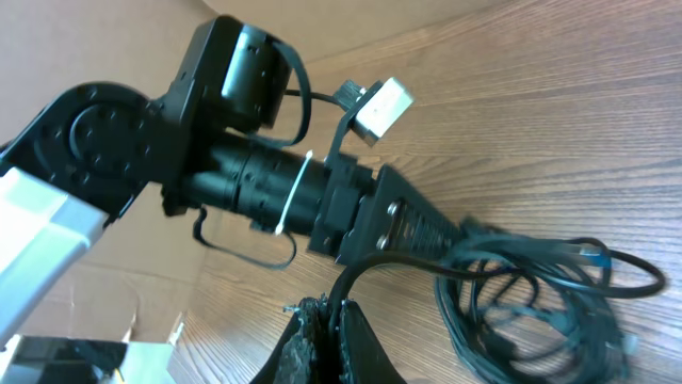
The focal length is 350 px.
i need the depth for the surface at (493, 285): The estimated depth of the surface at (493, 285) from the camera is 390 millimeters.
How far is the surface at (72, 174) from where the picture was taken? Looking through the camera, the surface at (72, 174) is about 177 millimeters away.
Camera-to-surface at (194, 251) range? Along the camera's viewing axis, the surface at (194, 251) is 858 millimeters out.
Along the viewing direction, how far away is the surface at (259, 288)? The distance from the camera to the surface at (259, 288) is 680 millimeters.
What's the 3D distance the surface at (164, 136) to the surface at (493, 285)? Between the surface at (164, 136) and the surface at (493, 285), the distance is 364 millimeters.
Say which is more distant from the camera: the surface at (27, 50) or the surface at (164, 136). Looking at the surface at (27, 50) and the surface at (164, 136), the one further back is the surface at (27, 50).
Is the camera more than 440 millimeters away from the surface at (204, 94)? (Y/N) N.
